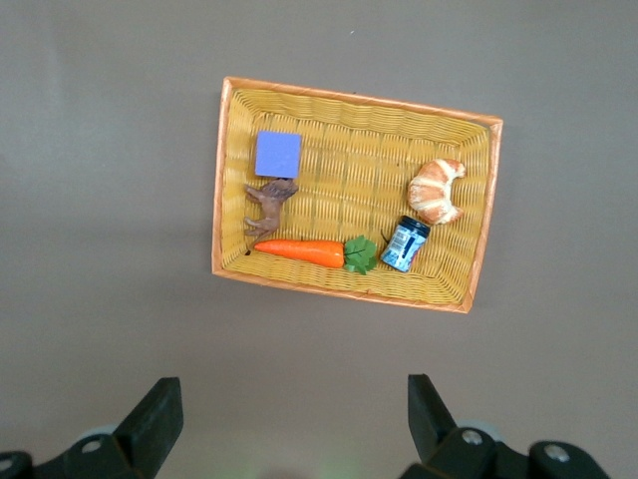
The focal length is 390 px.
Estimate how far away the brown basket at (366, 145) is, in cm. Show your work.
Physical span ≈ 39.0 cm
Edge pixels: (217, 177), (489, 215)
Span in the image = √((489 − 217)² + (215 − 177)²) = 275 px
Distance = focal length × physical span ÷ span in the image = 390 × 39.0 ÷ 275 = 55.3 cm
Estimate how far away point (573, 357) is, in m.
0.641
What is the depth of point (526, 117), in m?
0.586
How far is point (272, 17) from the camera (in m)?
0.573
